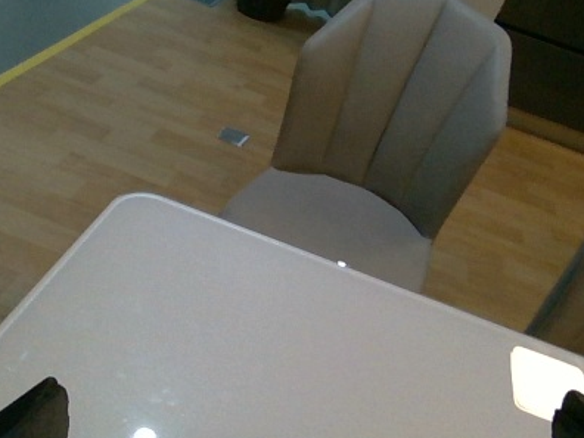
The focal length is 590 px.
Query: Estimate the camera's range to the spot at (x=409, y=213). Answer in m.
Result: approximately 1.46 meters
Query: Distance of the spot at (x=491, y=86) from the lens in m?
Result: approximately 1.29 meters
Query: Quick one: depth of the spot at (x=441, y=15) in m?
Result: approximately 1.38 meters
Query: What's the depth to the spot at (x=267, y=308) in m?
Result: approximately 0.67 meters
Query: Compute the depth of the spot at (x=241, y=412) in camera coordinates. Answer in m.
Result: approximately 0.54 meters
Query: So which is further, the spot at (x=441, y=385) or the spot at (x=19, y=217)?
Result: the spot at (x=19, y=217)
